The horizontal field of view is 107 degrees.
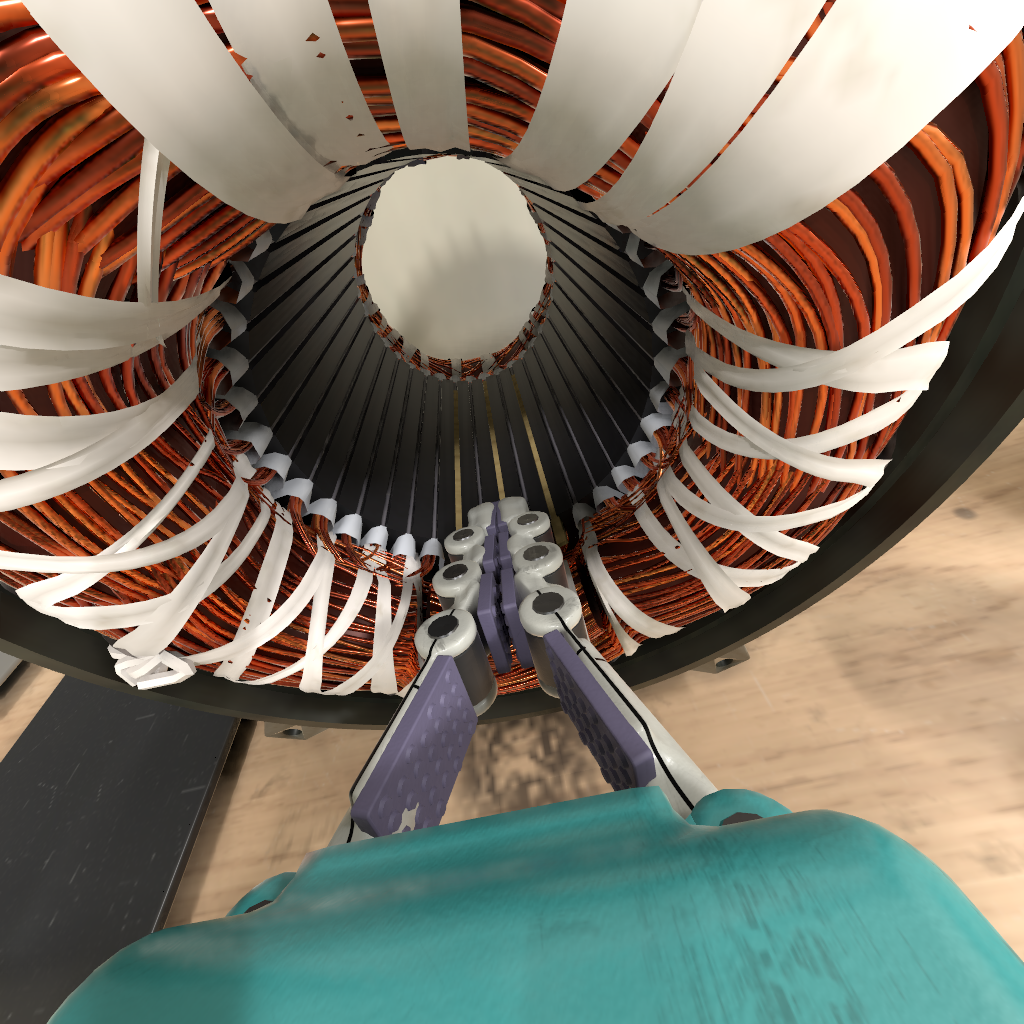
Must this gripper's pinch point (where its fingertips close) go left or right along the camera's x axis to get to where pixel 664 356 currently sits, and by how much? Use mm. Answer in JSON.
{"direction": "right", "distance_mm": 51}

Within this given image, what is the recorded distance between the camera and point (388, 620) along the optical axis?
5.14 inches

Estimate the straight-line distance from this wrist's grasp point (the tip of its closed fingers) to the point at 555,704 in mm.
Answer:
75

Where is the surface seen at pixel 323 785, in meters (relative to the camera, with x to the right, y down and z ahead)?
(-0.094, 0.136, 0.189)

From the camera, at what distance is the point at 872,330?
62mm

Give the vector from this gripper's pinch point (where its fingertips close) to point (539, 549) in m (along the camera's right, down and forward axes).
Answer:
(0.012, -0.001, -0.037)

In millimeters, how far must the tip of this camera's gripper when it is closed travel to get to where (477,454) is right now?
85

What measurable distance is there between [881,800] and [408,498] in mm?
213

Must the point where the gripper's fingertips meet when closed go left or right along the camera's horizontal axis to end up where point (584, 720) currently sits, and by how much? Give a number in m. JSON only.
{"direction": "right", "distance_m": 0.017}

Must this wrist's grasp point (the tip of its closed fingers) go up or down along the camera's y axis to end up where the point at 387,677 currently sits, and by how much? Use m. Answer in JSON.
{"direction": "down", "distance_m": 0.045}

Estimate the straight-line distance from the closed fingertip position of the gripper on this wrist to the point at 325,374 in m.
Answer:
0.111

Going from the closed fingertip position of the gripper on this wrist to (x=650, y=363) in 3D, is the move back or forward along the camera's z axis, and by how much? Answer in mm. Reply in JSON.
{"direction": "back", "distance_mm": 24}

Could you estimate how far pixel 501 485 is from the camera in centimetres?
19.6

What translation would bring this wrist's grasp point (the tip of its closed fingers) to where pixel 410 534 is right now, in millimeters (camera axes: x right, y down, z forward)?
(-40, -2, 14)

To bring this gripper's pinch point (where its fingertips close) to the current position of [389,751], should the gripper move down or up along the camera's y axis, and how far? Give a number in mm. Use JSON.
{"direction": "down", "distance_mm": 30}

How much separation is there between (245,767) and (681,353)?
0.286 metres

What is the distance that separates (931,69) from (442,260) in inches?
18.44

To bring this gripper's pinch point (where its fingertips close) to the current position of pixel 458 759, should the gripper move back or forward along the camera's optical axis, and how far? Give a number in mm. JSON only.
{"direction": "back", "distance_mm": 68}

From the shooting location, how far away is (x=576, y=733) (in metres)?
0.173

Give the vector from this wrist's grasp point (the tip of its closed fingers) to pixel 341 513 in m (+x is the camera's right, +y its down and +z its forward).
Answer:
(-0.064, -0.011, 0.000)
